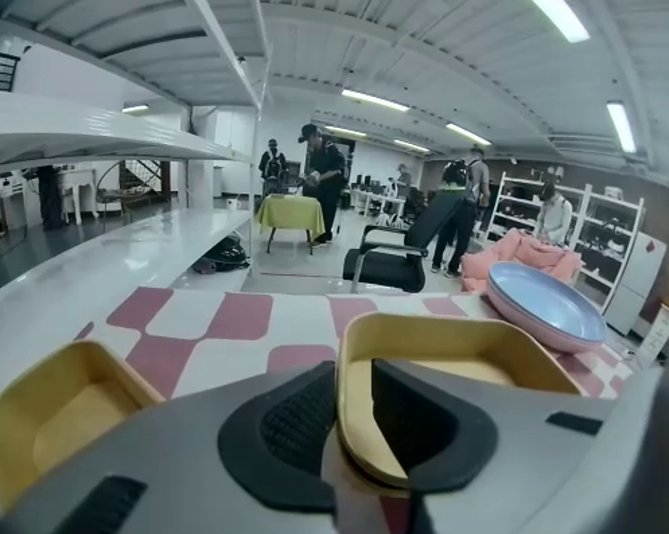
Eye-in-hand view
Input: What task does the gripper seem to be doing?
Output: It seems to be gripping or reaching for the edge of a yellow tray.
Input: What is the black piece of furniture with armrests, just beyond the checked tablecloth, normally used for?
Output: Sitting on
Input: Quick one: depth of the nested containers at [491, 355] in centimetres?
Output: 14 cm
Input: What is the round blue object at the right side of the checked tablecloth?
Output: It is a plate or shallow dish.
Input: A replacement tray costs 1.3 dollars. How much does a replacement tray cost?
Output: A replacement tray costs 1.3 dollars.
